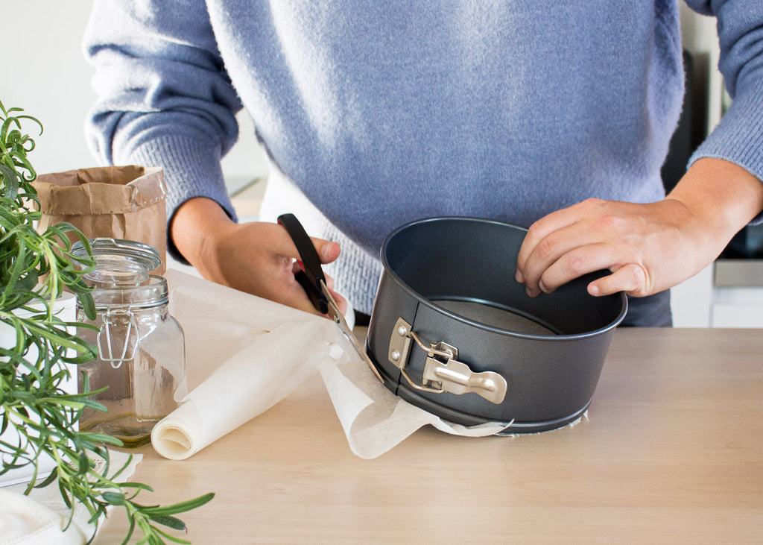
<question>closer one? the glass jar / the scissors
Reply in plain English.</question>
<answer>the glass jar</answer>
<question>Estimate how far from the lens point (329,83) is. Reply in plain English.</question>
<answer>Estimated at 1108mm.</answer>
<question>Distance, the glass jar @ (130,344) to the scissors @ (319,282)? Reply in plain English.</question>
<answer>I get 216mm.</answer>
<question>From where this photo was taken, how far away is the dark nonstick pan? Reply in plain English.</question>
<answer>Depth: 726mm.</answer>
